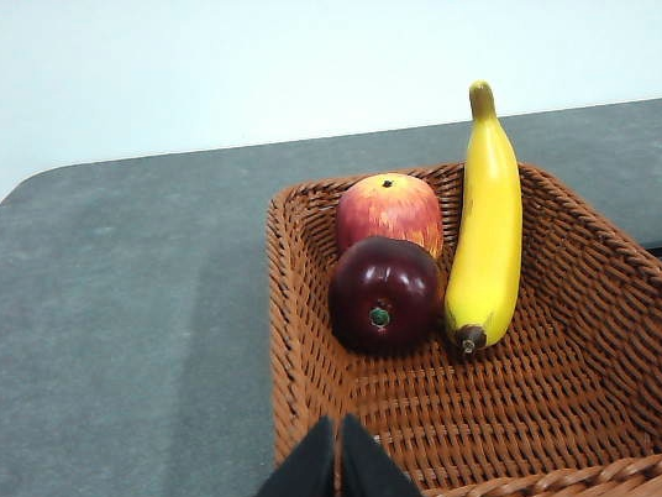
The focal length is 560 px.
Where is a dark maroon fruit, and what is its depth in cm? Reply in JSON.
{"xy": [382, 294], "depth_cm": 28.8}
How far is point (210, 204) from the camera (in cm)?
54.6
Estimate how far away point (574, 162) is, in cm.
55.9
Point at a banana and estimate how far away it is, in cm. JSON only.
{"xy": [487, 215], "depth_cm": 34.8}
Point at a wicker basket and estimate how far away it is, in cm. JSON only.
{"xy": [625, 310], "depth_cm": 28.5}
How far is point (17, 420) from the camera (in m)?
0.30
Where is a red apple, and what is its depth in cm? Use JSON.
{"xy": [389, 210], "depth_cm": 33.5}
